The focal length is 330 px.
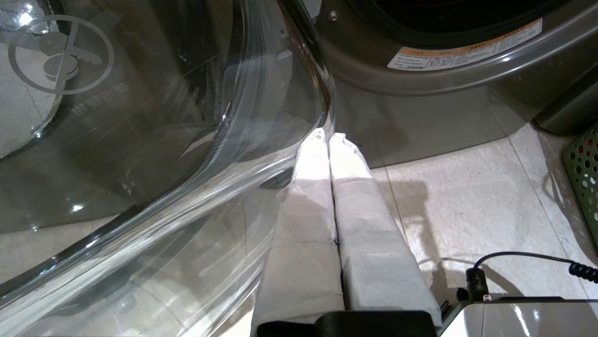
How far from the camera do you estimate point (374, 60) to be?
512 mm

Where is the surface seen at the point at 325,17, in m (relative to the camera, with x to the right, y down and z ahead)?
(0.034, -0.192, 0.425)

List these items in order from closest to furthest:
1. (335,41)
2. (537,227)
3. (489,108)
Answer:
(335,41) → (489,108) → (537,227)

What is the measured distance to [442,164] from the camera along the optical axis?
84.0cm

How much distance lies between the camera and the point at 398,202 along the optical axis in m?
0.798

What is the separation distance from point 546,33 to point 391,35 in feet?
0.872

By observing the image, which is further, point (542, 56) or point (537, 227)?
point (537, 227)

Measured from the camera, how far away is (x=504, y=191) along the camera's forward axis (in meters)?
0.812

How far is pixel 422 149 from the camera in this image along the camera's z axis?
0.787m

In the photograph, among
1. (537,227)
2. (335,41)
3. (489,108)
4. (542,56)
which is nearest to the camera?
(335,41)

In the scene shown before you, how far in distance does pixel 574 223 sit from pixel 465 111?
422 millimetres

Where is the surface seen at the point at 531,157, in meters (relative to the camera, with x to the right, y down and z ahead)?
(0.591, -0.027, 0.851)

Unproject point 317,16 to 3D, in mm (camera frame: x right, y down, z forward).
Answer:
(23, -189, 412)

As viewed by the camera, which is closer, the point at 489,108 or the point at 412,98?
the point at 412,98

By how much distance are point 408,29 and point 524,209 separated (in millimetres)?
578

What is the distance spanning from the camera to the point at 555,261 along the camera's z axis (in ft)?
2.441

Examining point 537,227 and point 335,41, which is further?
point 537,227

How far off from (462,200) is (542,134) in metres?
0.311

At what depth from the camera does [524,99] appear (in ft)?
2.183

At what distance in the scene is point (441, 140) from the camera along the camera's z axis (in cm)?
75.8

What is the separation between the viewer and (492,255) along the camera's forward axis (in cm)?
74.9

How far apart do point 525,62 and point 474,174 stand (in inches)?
13.61

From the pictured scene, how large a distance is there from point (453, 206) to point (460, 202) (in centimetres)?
2.2
